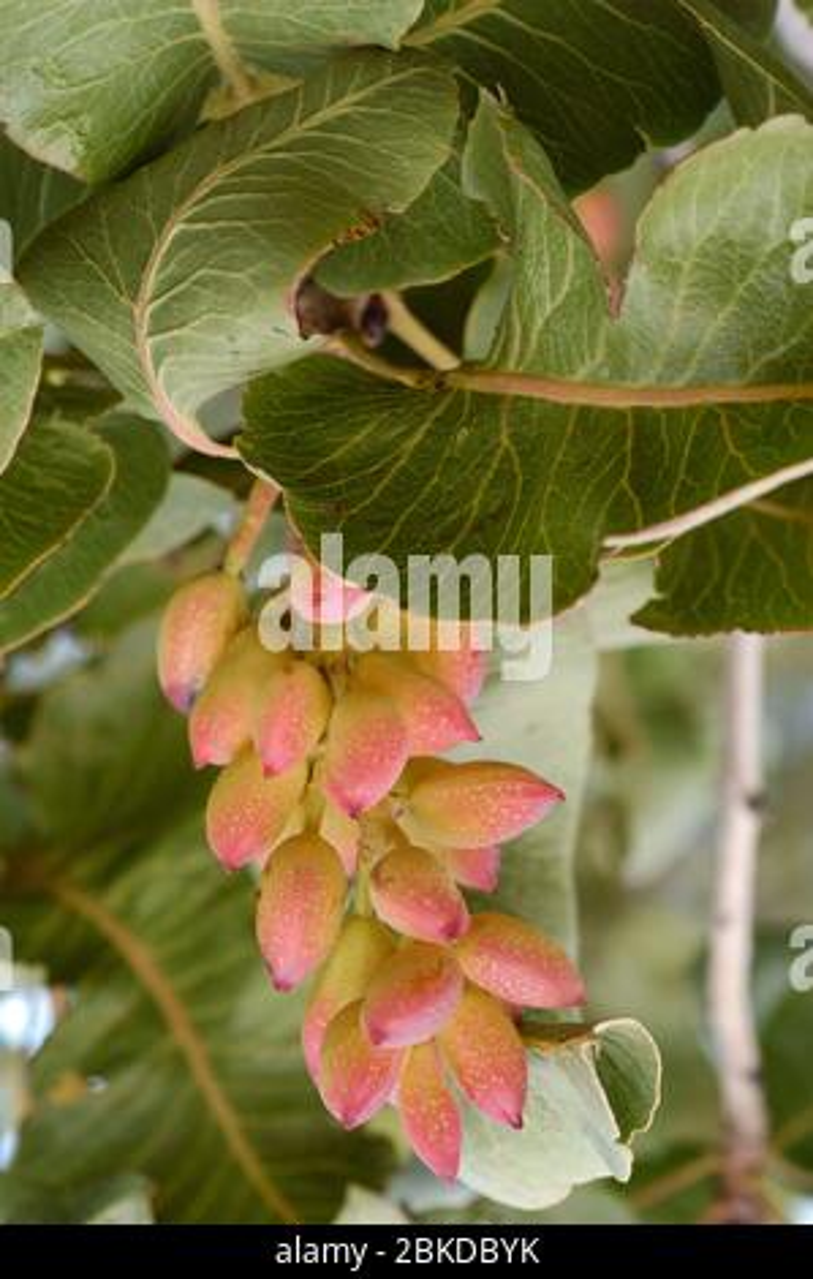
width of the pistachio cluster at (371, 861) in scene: 4.3 centimeters.
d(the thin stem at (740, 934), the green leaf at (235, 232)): 33.8 centimeters.
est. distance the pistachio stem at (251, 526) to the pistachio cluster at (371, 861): 5.2 centimeters.
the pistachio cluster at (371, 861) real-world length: 8.3 centimeters.
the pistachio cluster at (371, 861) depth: 46.6 centimeters.
